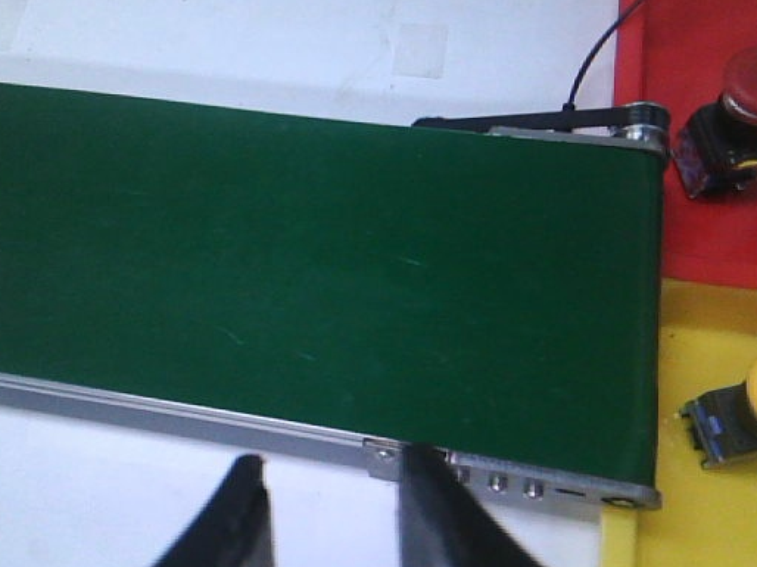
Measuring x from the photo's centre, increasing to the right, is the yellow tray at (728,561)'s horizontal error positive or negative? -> positive
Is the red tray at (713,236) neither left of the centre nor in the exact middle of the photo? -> yes
